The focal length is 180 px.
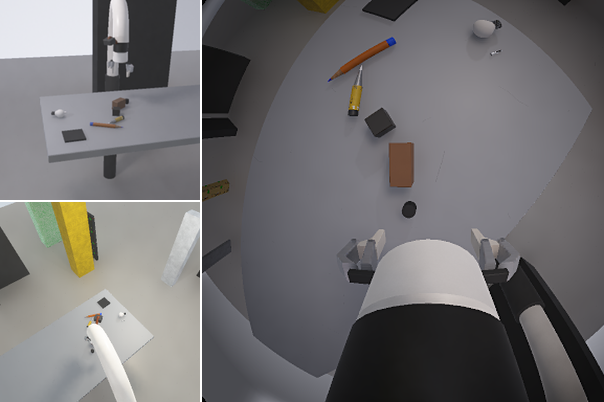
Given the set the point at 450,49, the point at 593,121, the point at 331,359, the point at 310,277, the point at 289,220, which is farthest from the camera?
the point at 593,121

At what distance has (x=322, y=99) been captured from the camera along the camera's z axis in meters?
0.277

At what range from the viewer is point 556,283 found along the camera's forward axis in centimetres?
110.8

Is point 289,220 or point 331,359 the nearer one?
point 289,220

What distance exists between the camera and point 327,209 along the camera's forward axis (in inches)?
13.21

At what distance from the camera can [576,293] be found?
111.9 centimetres

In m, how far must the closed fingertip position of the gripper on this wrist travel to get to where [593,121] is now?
1.550

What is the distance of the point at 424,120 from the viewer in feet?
0.875

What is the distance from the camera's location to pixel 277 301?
480mm

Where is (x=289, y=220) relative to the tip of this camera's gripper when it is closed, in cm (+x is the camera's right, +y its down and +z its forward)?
(-28.0, 1.0, 19.2)

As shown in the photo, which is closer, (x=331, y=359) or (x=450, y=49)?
(x=450, y=49)

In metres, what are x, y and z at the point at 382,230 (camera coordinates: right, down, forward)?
(-0.019, 0.028, 0.169)

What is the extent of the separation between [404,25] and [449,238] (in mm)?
397

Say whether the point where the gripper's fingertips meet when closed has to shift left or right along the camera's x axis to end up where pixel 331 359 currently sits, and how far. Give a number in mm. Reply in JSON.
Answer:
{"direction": "left", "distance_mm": 378}

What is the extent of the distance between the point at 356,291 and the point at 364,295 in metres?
0.020

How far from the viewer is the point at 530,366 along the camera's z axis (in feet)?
1.528

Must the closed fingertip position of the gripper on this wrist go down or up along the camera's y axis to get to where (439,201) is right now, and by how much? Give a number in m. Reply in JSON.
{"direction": "up", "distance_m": 0.032}

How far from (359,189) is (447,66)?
256 millimetres

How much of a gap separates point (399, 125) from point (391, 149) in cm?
5.7

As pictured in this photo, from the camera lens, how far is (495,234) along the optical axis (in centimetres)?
30.3

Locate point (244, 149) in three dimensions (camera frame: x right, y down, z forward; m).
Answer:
(-1.410, -0.443, 1.153)

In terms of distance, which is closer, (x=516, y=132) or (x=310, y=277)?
(x=516, y=132)

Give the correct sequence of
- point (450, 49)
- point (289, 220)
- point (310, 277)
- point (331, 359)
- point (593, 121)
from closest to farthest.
point (450, 49)
point (289, 220)
point (310, 277)
point (331, 359)
point (593, 121)

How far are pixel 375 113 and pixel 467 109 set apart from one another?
14.2 cm

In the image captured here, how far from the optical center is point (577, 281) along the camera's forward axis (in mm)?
1079

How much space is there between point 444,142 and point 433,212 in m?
0.116

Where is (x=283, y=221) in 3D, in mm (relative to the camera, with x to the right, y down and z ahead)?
(-280, 46, 364)
